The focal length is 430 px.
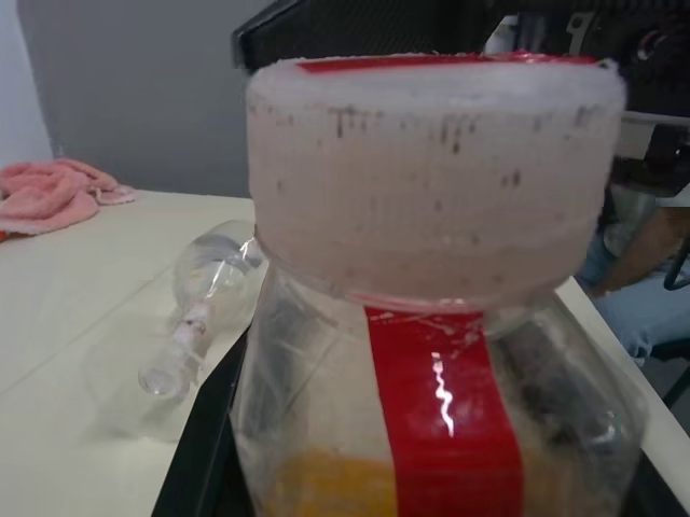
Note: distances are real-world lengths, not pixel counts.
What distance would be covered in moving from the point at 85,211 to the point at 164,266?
0.711 ft

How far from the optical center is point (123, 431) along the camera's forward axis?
0.228 meters

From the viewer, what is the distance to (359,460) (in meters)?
0.059

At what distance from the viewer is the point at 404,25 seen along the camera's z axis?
8.1cm

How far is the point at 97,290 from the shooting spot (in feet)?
1.223

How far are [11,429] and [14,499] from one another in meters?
0.050

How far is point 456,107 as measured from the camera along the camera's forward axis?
2.14 inches

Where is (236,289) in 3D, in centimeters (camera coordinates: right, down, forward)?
(-8.5, 2.0, 32.4)

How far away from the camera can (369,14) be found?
0.249 feet

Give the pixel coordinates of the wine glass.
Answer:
[184,324]

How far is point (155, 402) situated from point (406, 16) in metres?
0.246

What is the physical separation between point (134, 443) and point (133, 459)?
10 millimetres

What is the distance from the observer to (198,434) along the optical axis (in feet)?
0.207

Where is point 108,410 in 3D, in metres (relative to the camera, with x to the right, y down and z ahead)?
(-0.138, 0.086, 0.241)

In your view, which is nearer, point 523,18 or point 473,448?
point 473,448

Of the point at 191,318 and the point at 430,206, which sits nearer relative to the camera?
the point at 430,206

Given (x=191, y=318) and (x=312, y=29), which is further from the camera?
(x=191, y=318)

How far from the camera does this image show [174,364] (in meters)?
0.244
